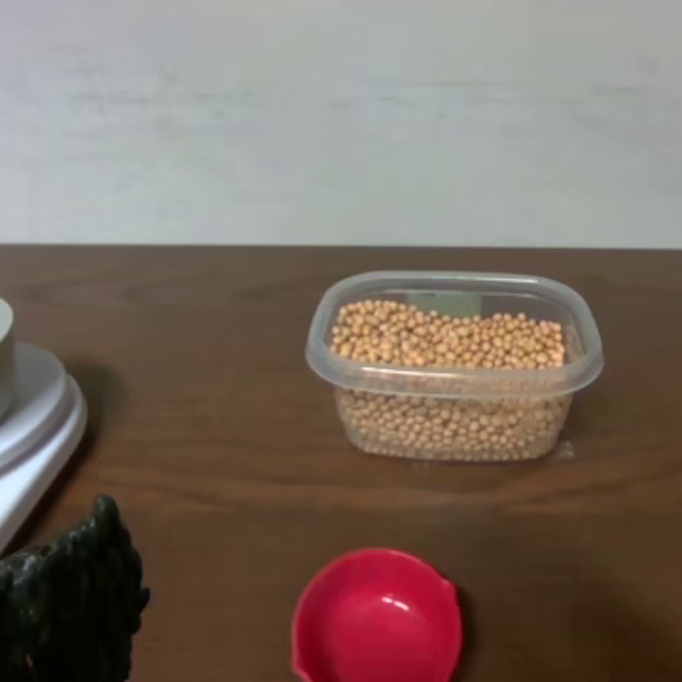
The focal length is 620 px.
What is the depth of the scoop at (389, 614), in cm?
24.3
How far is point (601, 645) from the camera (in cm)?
26.2
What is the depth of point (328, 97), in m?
0.552
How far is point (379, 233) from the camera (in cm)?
61.8
